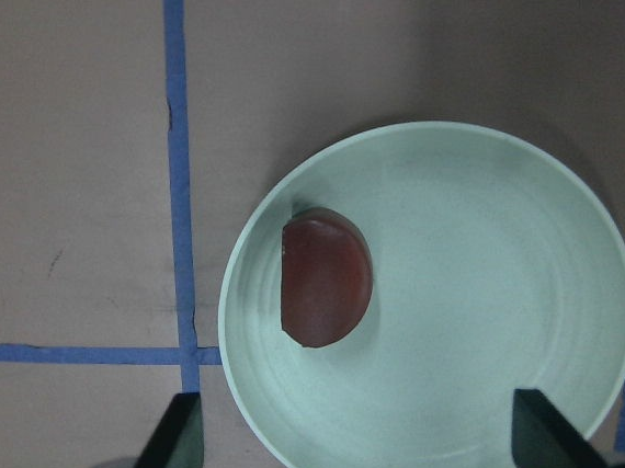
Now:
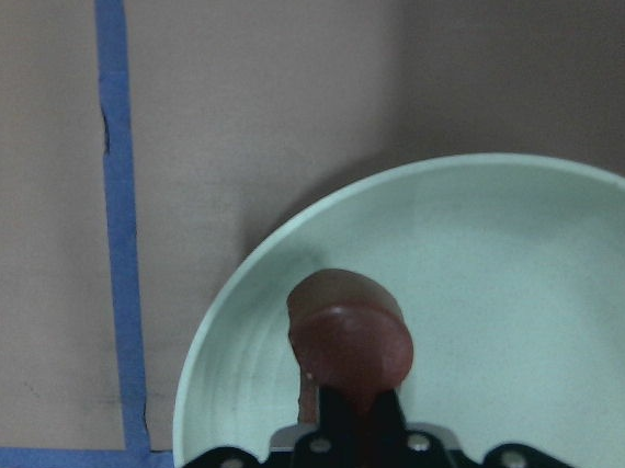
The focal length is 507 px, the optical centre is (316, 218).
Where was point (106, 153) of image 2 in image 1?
[170, 130]
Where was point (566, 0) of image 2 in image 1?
[480, 21]
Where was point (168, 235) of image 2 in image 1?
[212, 187]
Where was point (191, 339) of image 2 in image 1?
[227, 262]
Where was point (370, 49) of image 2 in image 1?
[349, 56]
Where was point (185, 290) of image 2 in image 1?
[224, 227]
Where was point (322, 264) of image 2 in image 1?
[319, 204]
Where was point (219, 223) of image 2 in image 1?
[247, 177]
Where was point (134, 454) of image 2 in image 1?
[185, 350]
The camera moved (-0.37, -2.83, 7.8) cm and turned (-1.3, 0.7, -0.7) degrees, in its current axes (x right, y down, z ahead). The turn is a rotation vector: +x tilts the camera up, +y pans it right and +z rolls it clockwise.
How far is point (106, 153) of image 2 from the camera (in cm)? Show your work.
In image 1: (170, 130)
Lens distortion: small
Without the rotation = (170, 130) rotated by (1.3, -0.7, 0.7) degrees = (164, 116)
Parallax in x = 164 - 106 = 58 px
Pixels from centre = 164 - 316 = -152 px
Depth = (focal length * move right - pixels from centre * move ahead) / parallax = (507 * (-0.37) - (-152) * 7.8) / 58 = (-187.59 - (-1185.6)) / 58 = 998.01 / 58 = 17.2 cm
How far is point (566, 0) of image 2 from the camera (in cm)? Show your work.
In image 1: (480, 21)
Lens distortion: small
Without the rotation = (480, 21) rotated by (1.3, -0.7, 0.7) degrees = (477, 10)
Parallax in x = 477 - 566 = -89 px
Pixels from centre = 477 - 316 = 161 px
Depth = (focal length * move right - pixels from centre * move ahead) / parallax = (507 * (-0.37) - 161 * 7.8) / (-89) = (-187.59 - 1255.8) / (-89) = -1443.39 / (-89) = 16.2 cm
